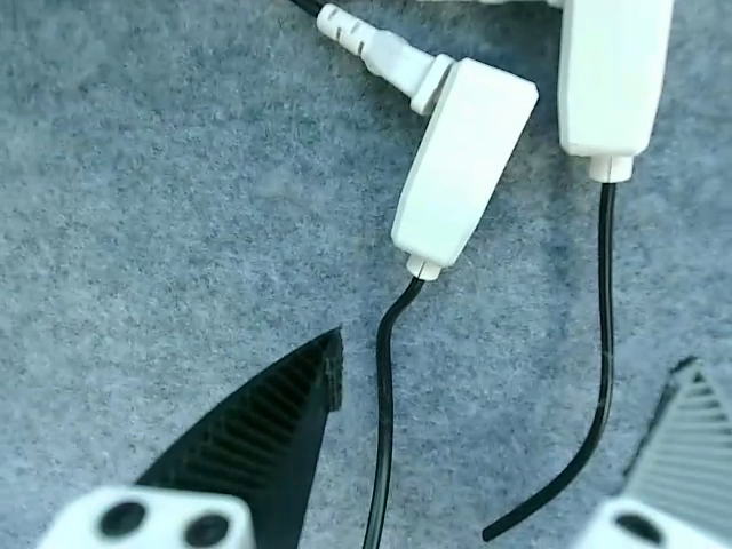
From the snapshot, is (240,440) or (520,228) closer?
(240,440)

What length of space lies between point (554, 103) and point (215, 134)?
0.363 feet

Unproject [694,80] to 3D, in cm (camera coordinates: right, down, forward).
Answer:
(9.4, -5.6, 14.7)

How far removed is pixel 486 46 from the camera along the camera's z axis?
15.7cm

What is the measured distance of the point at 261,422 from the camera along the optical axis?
0.101 metres

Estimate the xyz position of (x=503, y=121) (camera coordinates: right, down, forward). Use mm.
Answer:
(36, -40, 132)

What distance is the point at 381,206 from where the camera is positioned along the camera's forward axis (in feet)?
0.575

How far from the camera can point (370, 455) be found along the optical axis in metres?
0.201

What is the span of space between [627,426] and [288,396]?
128mm

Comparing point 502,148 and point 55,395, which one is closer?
point 502,148

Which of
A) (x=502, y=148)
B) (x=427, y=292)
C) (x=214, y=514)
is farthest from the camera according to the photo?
(x=427, y=292)

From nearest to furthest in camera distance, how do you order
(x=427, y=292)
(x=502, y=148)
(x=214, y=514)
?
(x=214, y=514) < (x=502, y=148) < (x=427, y=292)

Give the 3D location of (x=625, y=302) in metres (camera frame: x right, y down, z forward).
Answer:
(0.084, 0.008, 0.167)

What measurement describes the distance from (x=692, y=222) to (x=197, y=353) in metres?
0.177

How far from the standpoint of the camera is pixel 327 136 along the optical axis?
0.565 feet

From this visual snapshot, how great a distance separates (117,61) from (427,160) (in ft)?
0.385

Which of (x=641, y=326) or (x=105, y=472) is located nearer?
(x=641, y=326)

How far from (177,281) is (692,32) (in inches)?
7.24

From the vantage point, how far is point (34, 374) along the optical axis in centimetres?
22.2

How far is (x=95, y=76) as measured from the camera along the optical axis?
18.1 cm

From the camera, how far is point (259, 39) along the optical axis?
168 mm

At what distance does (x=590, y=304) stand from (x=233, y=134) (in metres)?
0.132

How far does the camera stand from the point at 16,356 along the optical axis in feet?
0.725
